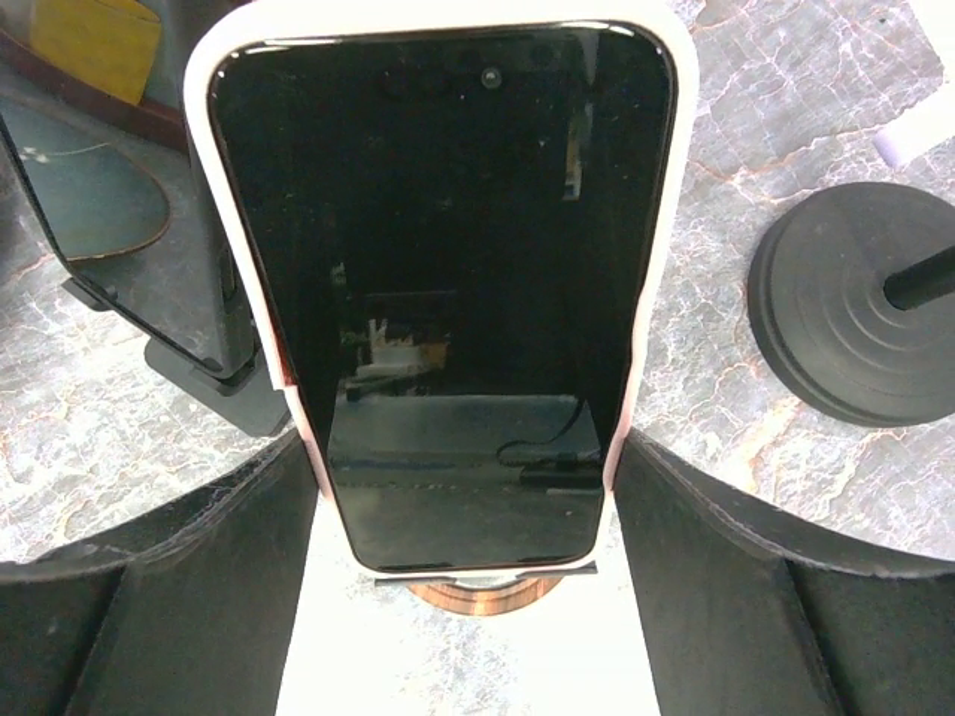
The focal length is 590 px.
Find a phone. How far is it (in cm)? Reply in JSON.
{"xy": [445, 182], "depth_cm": 9.8}
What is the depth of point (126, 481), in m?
0.251
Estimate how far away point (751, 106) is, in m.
0.285
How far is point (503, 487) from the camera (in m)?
0.146
